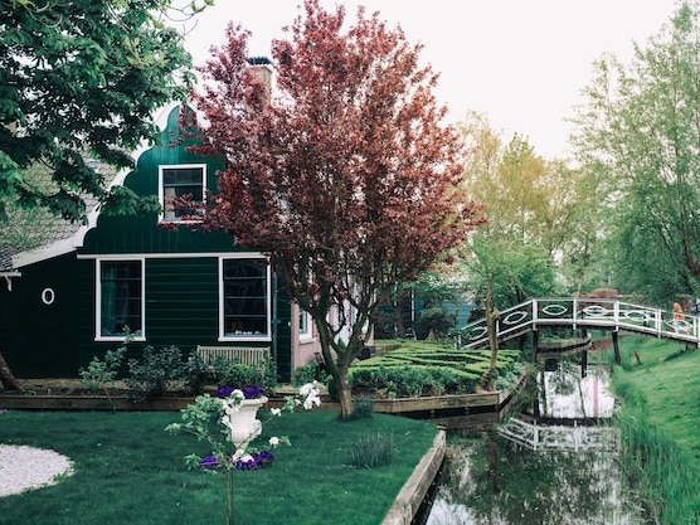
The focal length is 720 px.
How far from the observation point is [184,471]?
30.0 feet

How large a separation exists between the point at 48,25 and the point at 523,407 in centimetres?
1431

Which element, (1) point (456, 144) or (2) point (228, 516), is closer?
(2) point (228, 516)

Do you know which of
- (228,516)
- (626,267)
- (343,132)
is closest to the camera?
(228,516)

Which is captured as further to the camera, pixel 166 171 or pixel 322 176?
pixel 166 171

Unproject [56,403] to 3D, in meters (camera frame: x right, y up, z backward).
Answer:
(-6.05, -2.90, -14.96)

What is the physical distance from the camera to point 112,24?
31.8ft

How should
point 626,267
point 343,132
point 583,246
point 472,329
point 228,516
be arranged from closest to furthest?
point 228,516
point 343,132
point 626,267
point 472,329
point 583,246

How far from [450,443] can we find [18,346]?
441 inches

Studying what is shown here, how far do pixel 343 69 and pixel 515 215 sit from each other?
67.1 feet

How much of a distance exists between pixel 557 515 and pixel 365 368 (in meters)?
7.46

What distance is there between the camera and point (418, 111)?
11537 millimetres

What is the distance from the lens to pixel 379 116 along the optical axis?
11447 millimetres

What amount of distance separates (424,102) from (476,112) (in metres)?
20.0

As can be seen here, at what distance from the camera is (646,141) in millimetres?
13544

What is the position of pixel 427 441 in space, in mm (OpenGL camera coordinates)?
(1236, -2852, -11496)

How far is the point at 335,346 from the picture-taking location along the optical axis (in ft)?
41.9

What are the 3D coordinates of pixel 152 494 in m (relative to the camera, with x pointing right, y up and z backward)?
(-2.17, -2.56, -8.00)

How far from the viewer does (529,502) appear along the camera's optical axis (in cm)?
984

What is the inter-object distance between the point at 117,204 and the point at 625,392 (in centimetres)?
1400

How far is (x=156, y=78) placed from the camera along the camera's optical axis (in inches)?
415

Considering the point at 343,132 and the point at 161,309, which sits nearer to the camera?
the point at 343,132

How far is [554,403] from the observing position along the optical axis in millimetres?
19126
